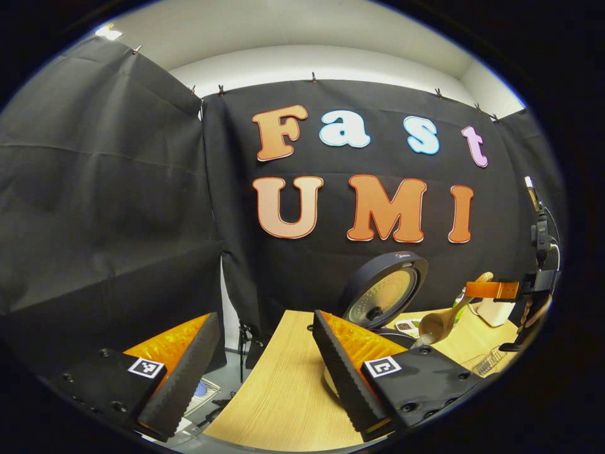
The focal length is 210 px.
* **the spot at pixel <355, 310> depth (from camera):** 14.8 in.
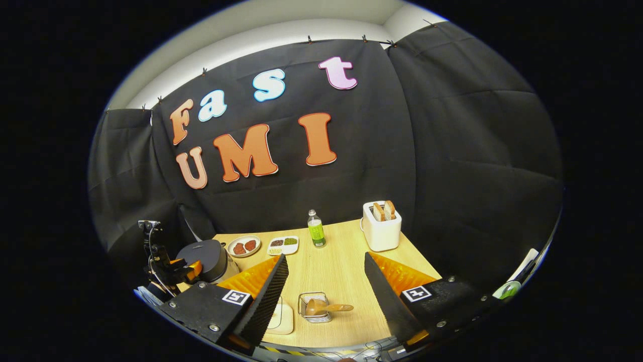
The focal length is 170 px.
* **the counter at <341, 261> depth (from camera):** 22.2 in.
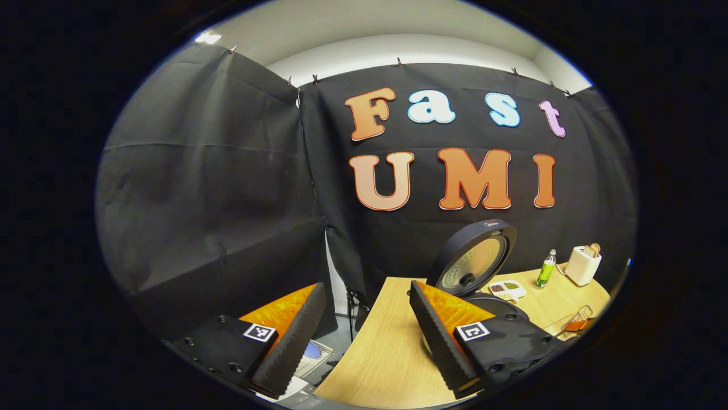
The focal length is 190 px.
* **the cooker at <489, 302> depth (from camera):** 12.6 in.
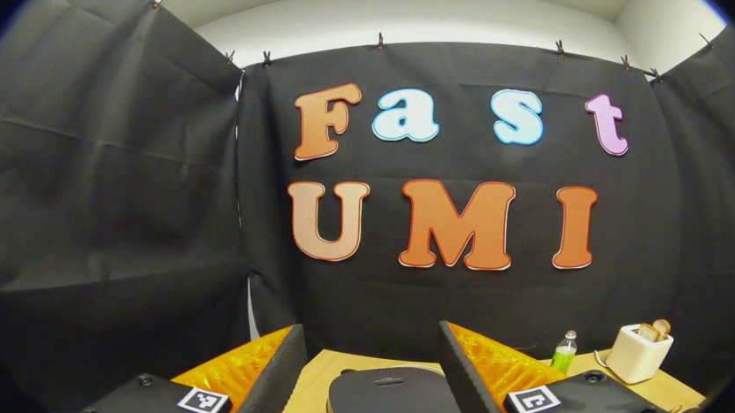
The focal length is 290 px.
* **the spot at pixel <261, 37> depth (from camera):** 43.3 in.
